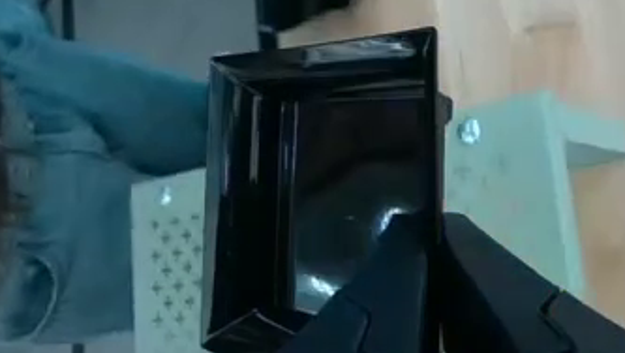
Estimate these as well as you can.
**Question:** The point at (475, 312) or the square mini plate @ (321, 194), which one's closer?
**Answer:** point at (475, 312)

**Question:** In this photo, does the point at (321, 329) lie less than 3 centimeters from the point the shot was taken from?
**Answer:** No.

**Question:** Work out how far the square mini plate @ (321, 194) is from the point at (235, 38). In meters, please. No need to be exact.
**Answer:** 1.61

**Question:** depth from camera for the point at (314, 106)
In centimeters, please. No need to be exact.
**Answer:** 14

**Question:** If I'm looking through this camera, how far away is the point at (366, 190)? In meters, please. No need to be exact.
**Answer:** 0.13

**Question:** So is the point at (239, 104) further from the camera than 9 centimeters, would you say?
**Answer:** Yes.

